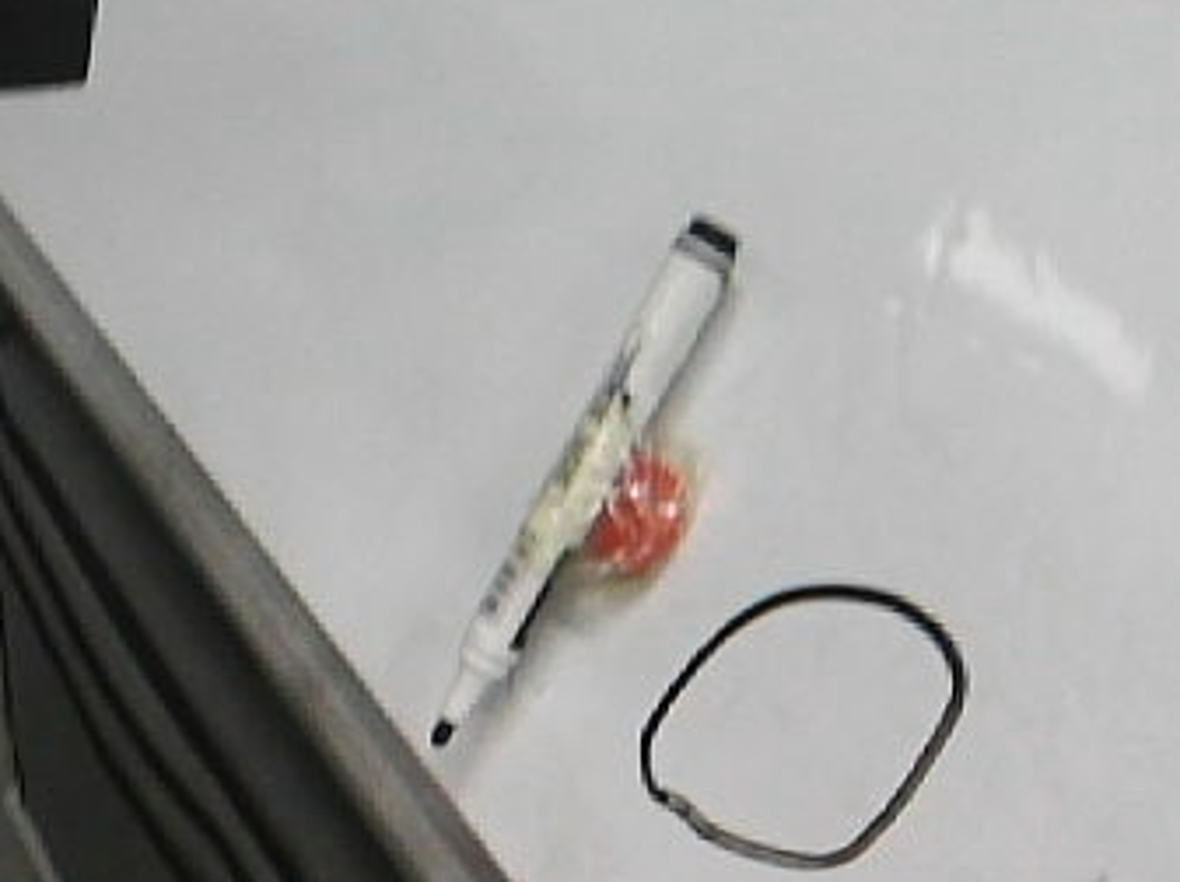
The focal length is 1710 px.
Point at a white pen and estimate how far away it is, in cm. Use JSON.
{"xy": [688, 295], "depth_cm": 40.6}
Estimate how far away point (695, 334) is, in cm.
40.8
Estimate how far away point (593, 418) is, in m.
0.410
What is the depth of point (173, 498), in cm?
52.6
